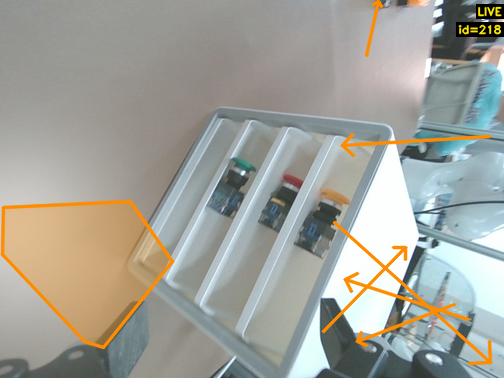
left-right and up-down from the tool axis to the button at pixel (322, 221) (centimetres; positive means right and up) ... [+9, +1]
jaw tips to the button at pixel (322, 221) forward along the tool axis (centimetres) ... 20
